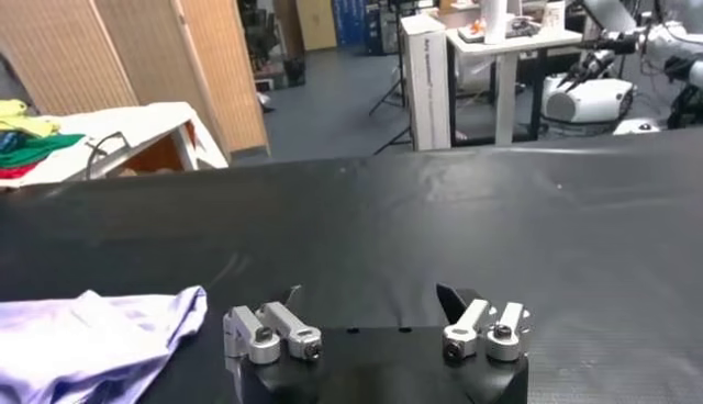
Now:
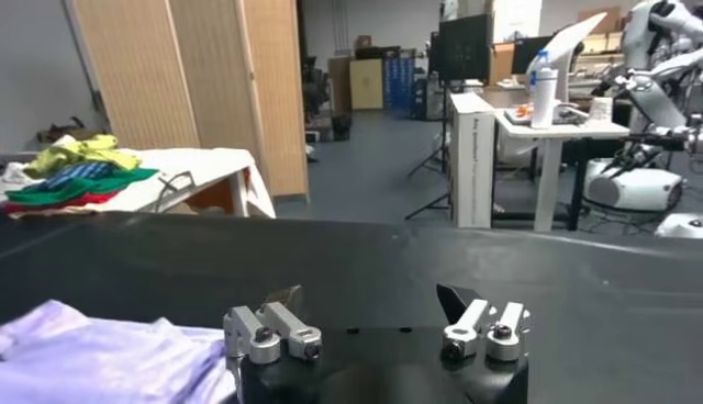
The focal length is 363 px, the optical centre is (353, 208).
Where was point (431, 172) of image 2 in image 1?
[391, 108]
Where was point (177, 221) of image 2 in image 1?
[108, 185]
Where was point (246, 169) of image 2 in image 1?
[188, 123]
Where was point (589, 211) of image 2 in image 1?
[547, 128]
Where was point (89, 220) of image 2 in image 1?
[4, 198]
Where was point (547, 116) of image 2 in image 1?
[500, 30]
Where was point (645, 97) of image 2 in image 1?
[597, 2]
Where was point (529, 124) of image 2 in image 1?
[483, 41]
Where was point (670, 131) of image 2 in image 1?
[622, 33]
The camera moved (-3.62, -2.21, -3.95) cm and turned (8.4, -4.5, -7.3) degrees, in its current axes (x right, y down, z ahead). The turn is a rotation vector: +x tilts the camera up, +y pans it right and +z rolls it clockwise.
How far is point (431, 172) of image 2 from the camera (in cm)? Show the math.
In image 1: (391, 108)
Lens distortion: small
Without the rotation = (391, 108) rotated by (-8.4, 4.5, 7.3) degrees = (428, 170)
Parallax in x = 428 − 431 = -3 px, too small to triangulate
Estimated depth ≈ 352.2 cm
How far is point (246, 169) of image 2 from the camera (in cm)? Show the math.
In image 1: (188, 123)
Lens distortion: small
Without the rotation = (188, 123) rotated by (-8.4, 4.5, 7.3) degrees = (233, 162)
Parallax in x = 233 − 246 = -13 px
Pixels from centre = 233 − 353 = -120 px
Depth = (focal length × move right − pixels from centre × move ahead) ÷ parallax = (363 × (-3.62) − (-120) × (-3.95)) ÷ (-13) = (-1314.06 − 474) ÷ (-13) = -1788.06 ÷ (-13) = 137.5 cm
